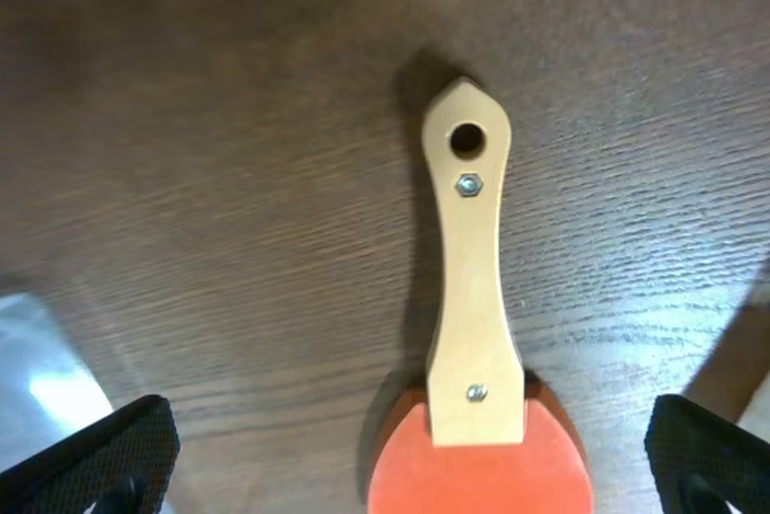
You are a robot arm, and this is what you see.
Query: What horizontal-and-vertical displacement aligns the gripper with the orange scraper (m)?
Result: Go 0.029 metres right and 0.084 metres down.
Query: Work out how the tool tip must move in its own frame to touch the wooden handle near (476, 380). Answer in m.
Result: It's 0.025 metres right, 0.045 metres down and 0.064 metres forward.
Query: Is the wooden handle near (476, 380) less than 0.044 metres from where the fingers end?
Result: no
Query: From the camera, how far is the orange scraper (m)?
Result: 0.191 metres from the camera.
